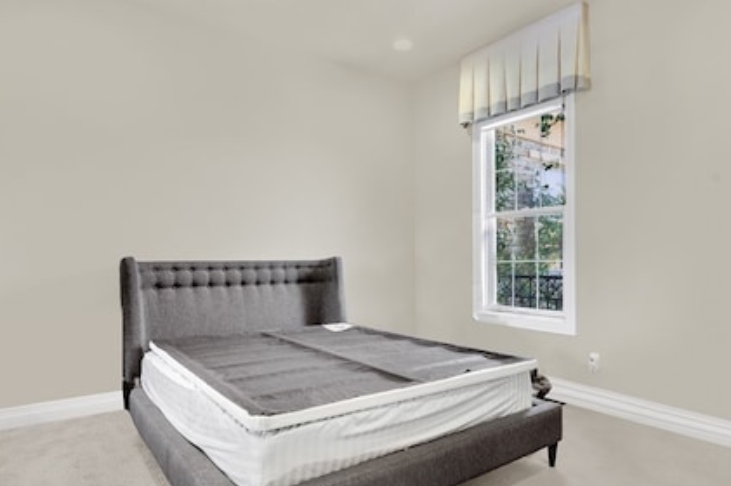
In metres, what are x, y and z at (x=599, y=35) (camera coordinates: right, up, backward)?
(1.69, 1.48, -3.39)

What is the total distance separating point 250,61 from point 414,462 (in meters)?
3.52

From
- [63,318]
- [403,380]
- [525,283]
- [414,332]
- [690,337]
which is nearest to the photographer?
[403,380]

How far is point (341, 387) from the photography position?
1.99 meters

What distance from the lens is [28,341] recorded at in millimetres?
3296

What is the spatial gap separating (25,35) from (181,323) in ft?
6.96

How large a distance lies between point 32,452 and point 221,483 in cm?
181

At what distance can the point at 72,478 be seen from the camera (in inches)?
97.9

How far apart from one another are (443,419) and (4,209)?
302cm

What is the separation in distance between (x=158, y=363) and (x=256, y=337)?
0.78 metres

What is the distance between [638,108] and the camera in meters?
3.16

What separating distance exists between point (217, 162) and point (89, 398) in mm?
1933

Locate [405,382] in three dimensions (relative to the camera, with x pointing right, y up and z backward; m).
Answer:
(0.18, -0.60, -2.06)

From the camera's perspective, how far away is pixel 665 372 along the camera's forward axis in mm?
2964

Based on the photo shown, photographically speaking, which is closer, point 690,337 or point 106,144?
point 690,337

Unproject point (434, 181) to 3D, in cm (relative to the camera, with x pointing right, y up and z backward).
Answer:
(72, 62, -490)

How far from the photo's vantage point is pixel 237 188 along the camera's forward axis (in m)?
4.09

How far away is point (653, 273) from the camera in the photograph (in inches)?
121

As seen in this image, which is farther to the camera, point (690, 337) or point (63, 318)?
point (63, 318)

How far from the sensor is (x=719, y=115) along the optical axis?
2761 mm

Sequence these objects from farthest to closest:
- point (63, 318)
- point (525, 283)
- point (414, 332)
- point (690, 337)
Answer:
1. point (414, 332)
2. point (525, 283)
3. point (63, 318)
4. point (690, 337)

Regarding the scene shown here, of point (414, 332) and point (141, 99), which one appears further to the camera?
point (414, 332)

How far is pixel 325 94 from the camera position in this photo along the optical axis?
15.1 feet
